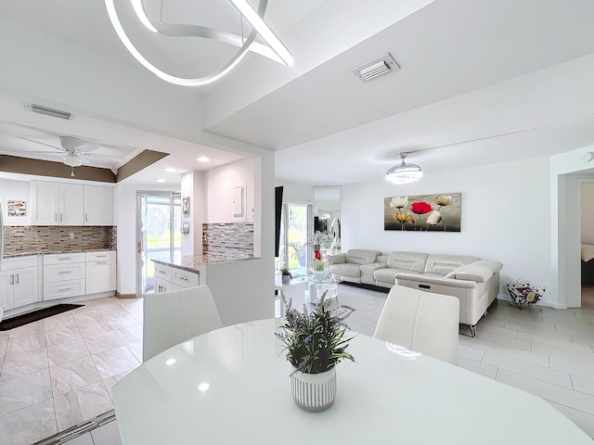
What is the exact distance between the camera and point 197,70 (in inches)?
77.3

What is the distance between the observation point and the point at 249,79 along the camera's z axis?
1904mm

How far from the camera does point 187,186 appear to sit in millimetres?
4281

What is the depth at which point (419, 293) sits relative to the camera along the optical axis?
5.35 feet

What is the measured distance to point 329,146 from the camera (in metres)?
3.76

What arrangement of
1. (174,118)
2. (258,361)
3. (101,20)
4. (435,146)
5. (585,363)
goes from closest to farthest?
(258,361)
(101,20)
(174,118)
(585,363)
(435,146)

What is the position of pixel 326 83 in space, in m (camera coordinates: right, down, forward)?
(0.18, -0.85, 1.62)

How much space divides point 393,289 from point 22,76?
8.50 ft

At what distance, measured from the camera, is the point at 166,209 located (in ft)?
18.4

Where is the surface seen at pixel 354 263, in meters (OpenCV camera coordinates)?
(1.40, 1.01, 6.45)

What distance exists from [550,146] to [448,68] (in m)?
3.72

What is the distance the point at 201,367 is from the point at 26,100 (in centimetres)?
199

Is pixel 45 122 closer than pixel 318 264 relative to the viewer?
Yes

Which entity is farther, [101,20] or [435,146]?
[435,146]

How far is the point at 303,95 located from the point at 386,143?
2.21 meters

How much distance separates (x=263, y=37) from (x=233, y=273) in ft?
7.19

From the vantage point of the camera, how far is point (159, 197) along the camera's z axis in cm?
554

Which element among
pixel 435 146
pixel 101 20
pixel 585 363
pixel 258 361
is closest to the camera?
pixel 258 361

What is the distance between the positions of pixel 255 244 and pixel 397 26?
2330 mm

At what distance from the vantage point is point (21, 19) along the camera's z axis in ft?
4.89

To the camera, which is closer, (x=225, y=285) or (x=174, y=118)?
(x=174, y=118)

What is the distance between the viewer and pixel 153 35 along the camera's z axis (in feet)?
5.35

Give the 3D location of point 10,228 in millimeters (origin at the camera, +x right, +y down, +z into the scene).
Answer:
(-4875, 103, 4488)
